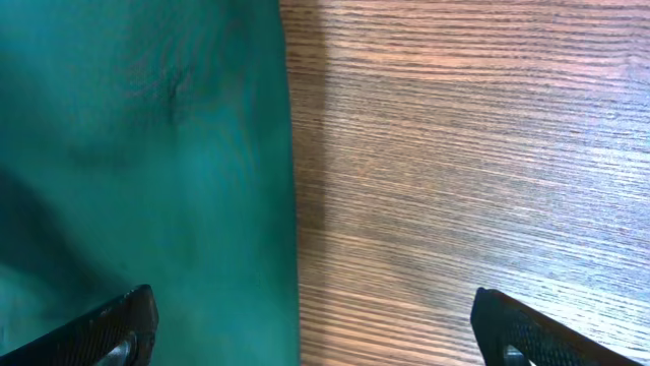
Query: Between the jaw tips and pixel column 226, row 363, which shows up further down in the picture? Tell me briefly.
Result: In the picture, pixel column 226, row 363 appears further down.
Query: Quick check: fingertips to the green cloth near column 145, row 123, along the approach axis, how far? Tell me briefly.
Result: Around 95 mm to go.
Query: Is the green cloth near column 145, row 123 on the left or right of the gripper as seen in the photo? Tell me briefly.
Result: Pretty sure it's left.
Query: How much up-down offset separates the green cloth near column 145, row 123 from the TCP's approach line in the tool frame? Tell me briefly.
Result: 28 mm up in the wrist view.
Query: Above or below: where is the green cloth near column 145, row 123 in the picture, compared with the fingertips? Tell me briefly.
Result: The green cloth near column 145, row 123 appears above the fingertips in the picture.
